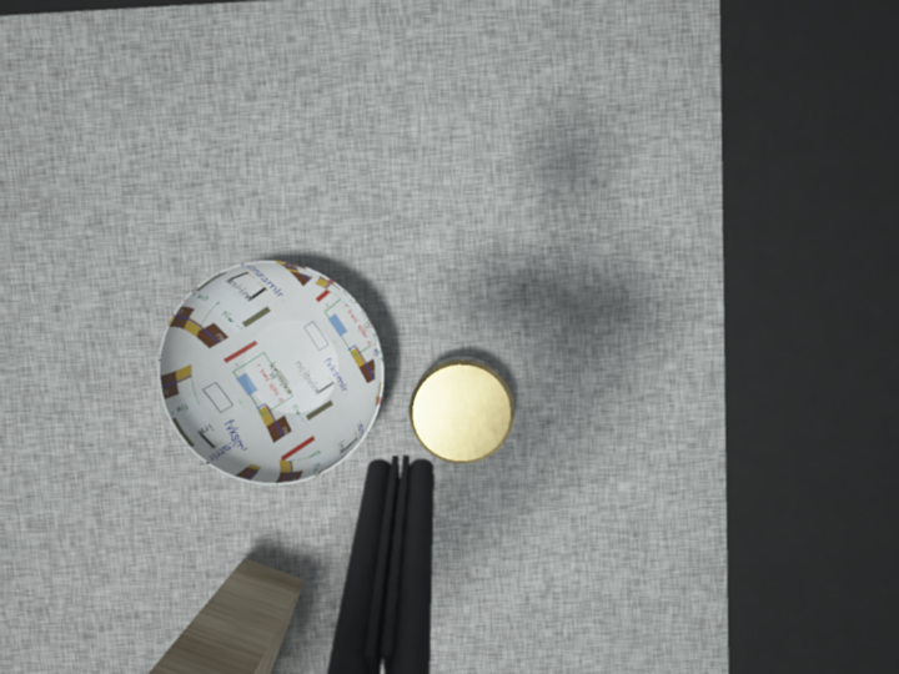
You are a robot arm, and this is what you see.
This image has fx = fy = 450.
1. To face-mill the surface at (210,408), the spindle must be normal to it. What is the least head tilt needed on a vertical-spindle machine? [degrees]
38°
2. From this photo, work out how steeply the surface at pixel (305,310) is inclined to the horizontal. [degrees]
23°
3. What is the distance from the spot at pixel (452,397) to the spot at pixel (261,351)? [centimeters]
17.1 cm
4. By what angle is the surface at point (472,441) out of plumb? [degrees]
90°
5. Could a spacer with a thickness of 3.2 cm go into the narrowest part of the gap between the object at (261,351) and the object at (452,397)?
nope
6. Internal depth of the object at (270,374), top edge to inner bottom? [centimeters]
4.5 cm
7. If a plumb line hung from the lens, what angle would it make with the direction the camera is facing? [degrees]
4°
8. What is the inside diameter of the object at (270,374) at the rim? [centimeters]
17.0 cm
